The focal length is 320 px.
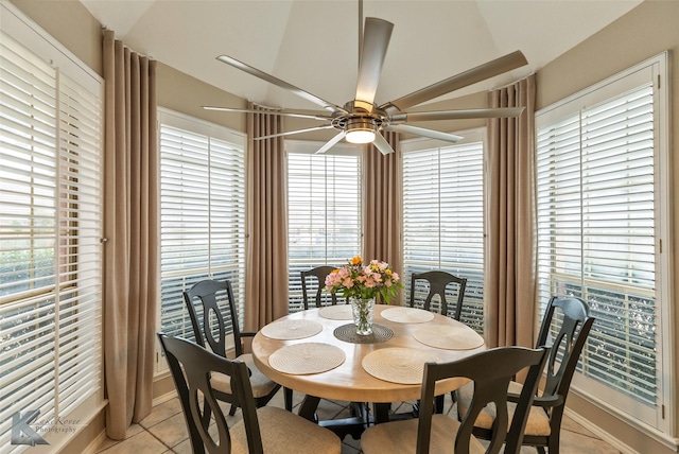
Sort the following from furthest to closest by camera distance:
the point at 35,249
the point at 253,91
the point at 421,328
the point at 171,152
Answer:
the point at 253,91
the point at 171,152
the point at 421,328
the point at 35,249

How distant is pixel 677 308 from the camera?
5.92ft

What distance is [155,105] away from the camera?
245 cm

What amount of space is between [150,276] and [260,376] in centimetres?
118

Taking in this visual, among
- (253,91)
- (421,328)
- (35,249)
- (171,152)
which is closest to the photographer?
(35,249)

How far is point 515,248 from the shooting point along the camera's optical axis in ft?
9.22

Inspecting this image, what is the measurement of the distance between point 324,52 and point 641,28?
239 centimetres

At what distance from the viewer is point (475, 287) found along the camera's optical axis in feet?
10.5

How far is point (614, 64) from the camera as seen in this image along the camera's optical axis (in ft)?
6.91

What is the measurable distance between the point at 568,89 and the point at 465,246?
156 centimetres

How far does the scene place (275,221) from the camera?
337cm

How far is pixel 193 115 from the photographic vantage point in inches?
112

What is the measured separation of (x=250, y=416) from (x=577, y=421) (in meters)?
2.52

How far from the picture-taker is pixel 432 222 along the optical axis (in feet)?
11.2

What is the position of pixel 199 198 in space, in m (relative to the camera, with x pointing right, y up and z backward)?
(-1.28, 0.26, -2.88)

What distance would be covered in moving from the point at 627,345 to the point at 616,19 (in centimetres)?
212

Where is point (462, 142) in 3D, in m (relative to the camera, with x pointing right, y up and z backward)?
(1.25, 0.86, -3.22)

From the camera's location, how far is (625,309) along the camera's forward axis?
6.70ft

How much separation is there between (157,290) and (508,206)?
3087 mm

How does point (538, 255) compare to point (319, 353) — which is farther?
point (538, 255)

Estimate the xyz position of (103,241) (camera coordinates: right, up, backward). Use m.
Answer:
(-1.57, -0.10, -2.10)

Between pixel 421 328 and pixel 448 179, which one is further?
pixel 448 179

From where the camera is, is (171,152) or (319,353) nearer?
(319,353)
